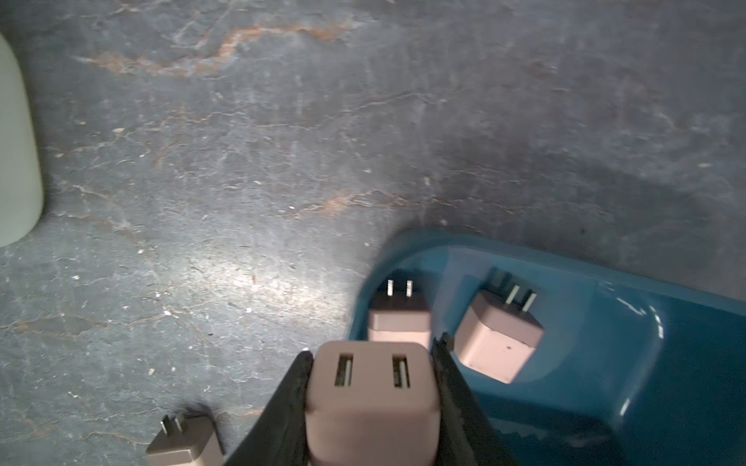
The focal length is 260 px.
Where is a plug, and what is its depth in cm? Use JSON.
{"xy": [371, 392], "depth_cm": 7.2}
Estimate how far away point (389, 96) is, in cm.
17.0
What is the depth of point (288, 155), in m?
0.178
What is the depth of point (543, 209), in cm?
18.3
